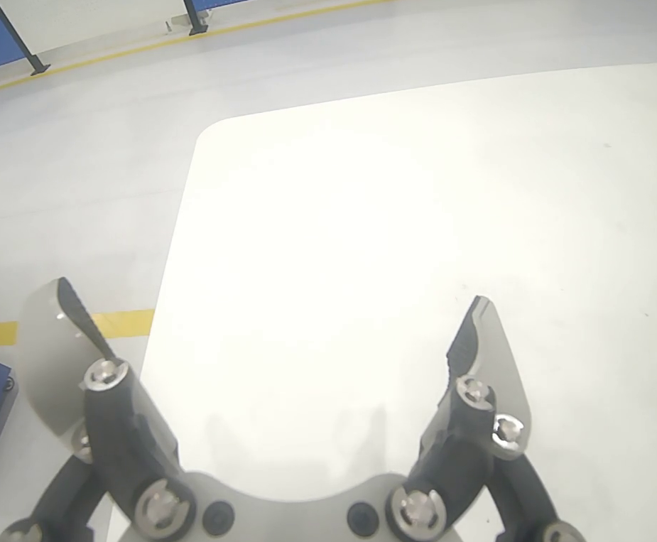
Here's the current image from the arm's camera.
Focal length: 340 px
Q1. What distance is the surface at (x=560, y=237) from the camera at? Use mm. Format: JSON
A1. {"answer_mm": 345}

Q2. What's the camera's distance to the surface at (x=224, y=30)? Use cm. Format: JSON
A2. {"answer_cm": 263.2}

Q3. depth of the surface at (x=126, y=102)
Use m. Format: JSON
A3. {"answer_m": 2.142}

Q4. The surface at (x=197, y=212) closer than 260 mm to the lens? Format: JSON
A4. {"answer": false}

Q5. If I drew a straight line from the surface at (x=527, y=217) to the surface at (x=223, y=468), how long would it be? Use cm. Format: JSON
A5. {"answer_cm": 36.7}

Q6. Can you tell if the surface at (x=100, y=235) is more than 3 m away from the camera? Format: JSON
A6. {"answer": false}

